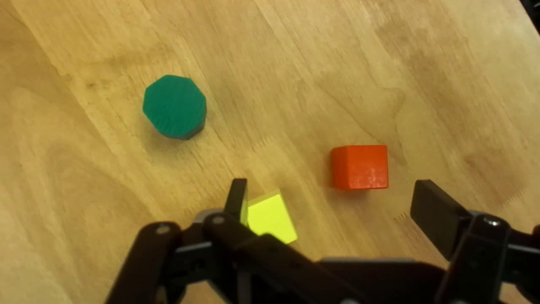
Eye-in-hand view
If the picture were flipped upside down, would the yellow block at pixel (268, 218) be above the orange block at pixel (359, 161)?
yes
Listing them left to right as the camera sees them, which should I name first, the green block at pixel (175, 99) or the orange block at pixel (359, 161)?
the green block
